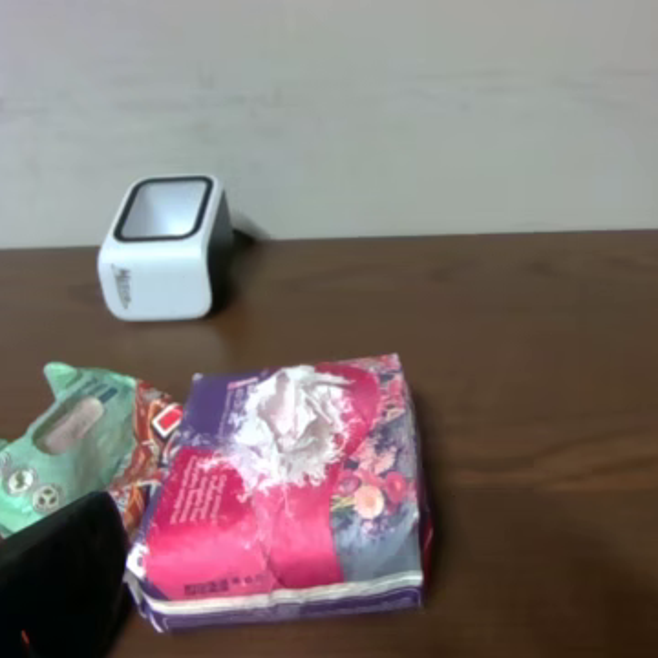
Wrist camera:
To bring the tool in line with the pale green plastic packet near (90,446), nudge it left.
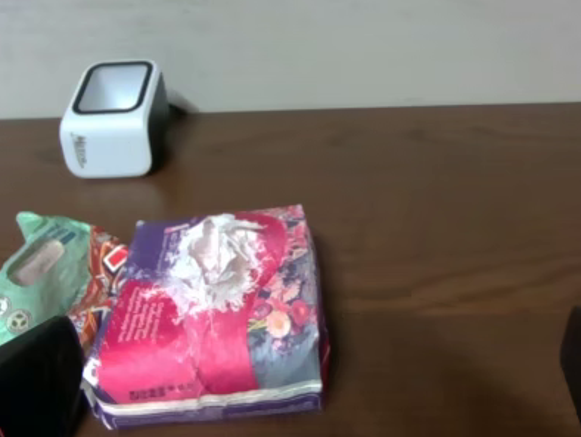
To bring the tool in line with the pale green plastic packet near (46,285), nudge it left.
